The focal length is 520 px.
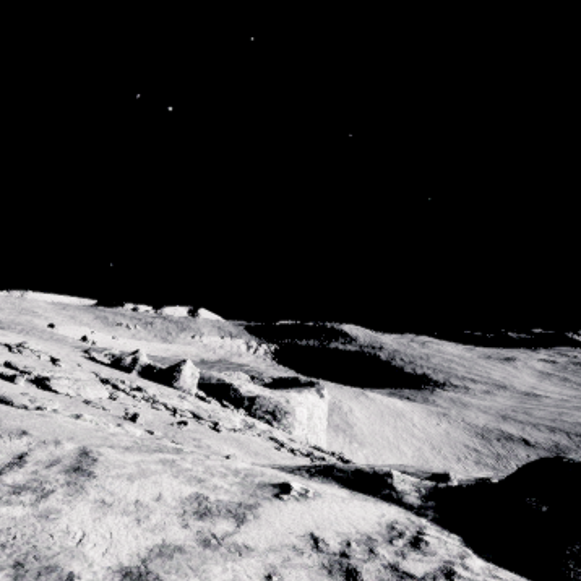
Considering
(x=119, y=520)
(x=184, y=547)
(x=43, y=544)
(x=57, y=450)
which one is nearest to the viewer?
(x=43, y=544)

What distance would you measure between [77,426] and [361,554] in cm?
645

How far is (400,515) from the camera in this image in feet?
27.6

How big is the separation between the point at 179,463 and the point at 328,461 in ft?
60.9

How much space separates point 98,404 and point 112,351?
201 ft

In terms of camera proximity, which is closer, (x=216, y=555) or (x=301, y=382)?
(x=216, y=555)

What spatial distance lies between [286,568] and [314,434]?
5139 cm

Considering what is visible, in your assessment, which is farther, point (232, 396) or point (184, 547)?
point (232, 396)

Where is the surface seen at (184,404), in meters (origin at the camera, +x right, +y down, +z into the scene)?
(-5.48, 6.35, 28.39)

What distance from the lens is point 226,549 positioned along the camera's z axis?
6.30 metres

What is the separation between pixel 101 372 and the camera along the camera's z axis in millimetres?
33422

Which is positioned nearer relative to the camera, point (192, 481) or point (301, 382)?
point (192, 481)

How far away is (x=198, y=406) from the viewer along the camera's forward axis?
29307mm

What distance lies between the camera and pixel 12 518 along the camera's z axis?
621 cm

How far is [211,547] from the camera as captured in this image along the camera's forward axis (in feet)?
20.6

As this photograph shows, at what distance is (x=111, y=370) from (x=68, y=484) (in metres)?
31.0

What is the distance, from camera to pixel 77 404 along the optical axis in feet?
63.1

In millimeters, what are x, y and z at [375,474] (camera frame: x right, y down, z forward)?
(1835, 3955, 10525)

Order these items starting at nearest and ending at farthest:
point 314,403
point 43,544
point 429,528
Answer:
point 43,544, point 429,528, point 314,403

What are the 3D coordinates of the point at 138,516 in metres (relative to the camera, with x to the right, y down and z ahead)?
(-1.91, 2.98, 6.80)

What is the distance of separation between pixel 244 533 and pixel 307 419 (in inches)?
1936

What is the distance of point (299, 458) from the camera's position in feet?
83.2

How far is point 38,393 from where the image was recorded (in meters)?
19.0
